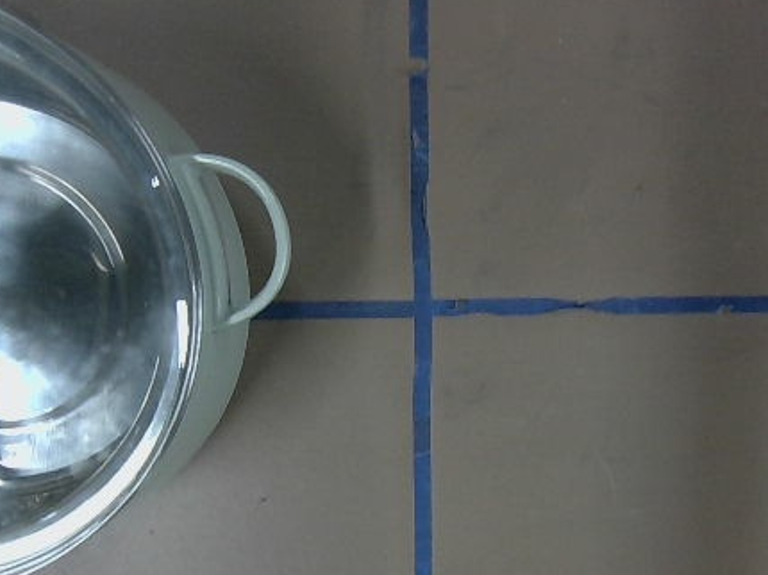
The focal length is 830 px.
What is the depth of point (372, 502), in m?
0.481
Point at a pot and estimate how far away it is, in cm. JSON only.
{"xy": [49, 304], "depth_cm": 41.8}
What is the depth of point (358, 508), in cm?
48.1
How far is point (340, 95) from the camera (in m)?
0.444
